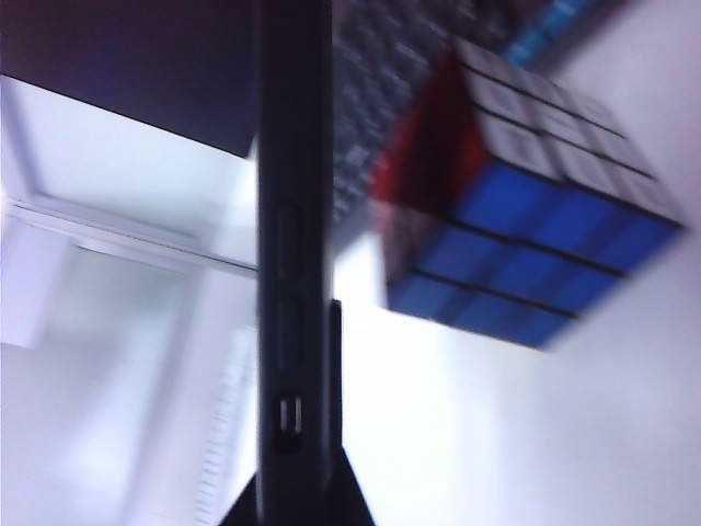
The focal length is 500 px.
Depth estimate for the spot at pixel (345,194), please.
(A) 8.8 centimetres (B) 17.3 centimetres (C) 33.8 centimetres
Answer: (C)
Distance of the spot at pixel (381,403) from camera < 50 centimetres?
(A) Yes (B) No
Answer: (A)
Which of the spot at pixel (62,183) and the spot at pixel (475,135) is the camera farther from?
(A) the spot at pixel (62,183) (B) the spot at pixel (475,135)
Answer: (A)
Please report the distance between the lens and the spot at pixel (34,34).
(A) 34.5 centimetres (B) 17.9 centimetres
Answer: (A)
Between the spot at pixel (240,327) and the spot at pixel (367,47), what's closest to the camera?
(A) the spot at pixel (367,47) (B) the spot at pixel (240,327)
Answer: (A)
